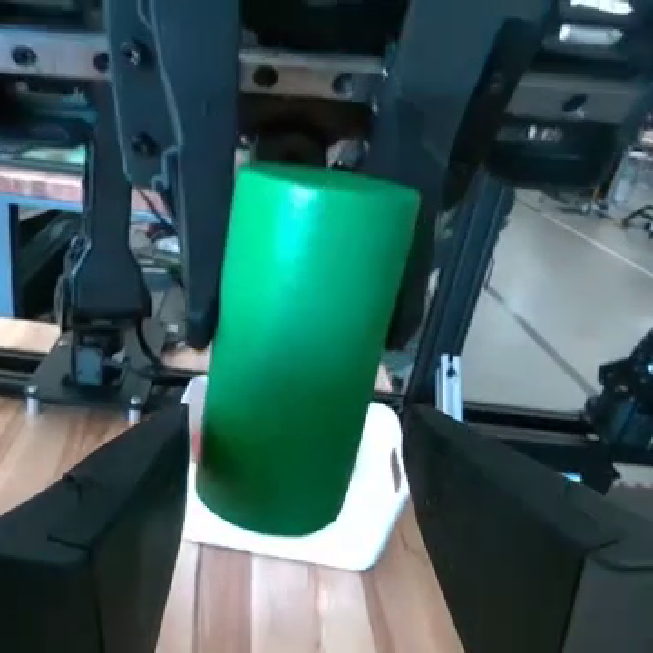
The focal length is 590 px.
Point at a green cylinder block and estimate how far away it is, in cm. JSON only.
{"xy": [320, 220], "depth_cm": 8.7}
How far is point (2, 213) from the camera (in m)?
1.63
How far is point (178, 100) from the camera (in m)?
0.12
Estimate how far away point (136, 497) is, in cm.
6.9
